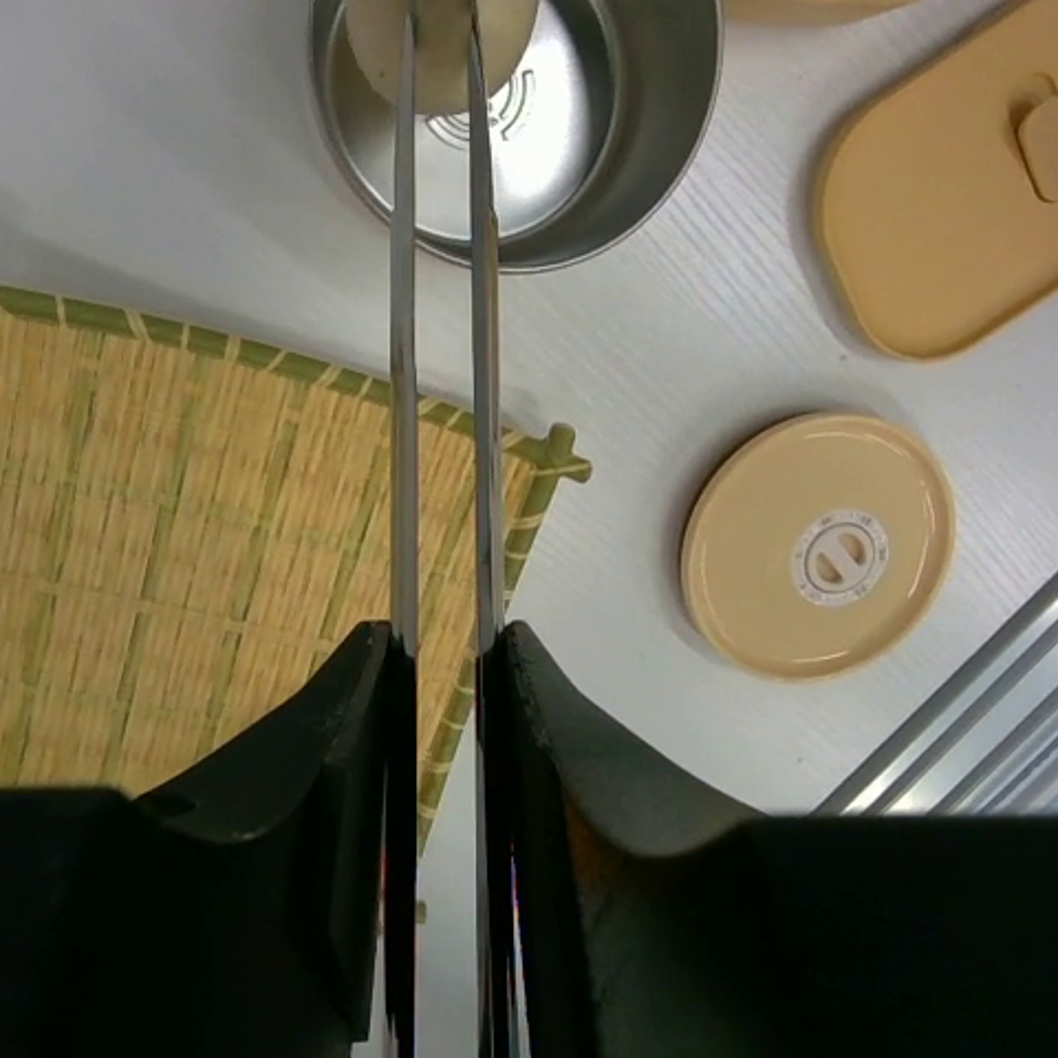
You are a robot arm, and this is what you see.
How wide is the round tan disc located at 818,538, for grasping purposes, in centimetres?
~11.3 cm.
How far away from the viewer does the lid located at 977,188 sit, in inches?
~12.6 in.
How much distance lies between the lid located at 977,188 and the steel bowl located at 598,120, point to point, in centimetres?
~15.1 cm.
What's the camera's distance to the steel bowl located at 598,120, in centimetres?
~29.1 cm.
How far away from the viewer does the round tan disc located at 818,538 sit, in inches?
~13.8 in.
